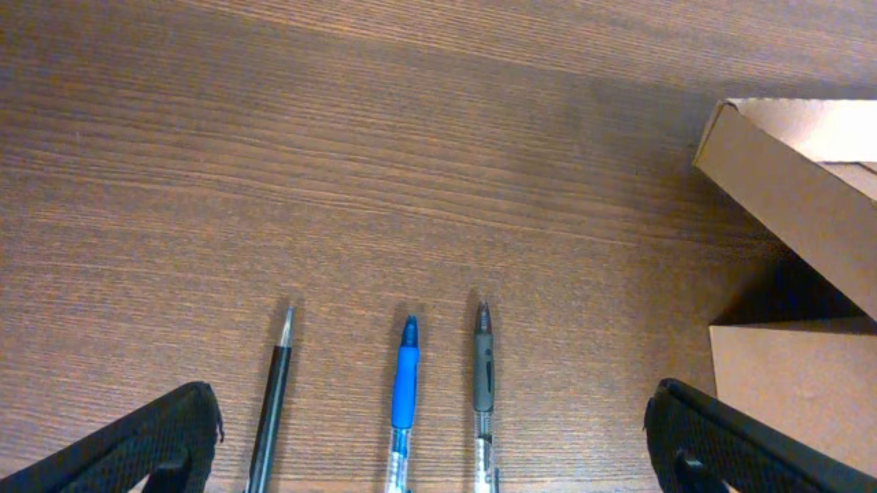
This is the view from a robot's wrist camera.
In the plane at right angles to the fingers, the tool must move to align with the box at pixel (787, 152) by 166 mm to the right and 20 mm up.
The sideways correction needed to align the end effector with the pen at pixel (409, 354) is 16 mm to the left.
Moving straight along its axis, the tool tip reaches the level of the pen at pixel (409, 354) after 113 mm.
Measured along the approach axis, the fingertips are short of the box at pixel (787, 152) by 138 mm.
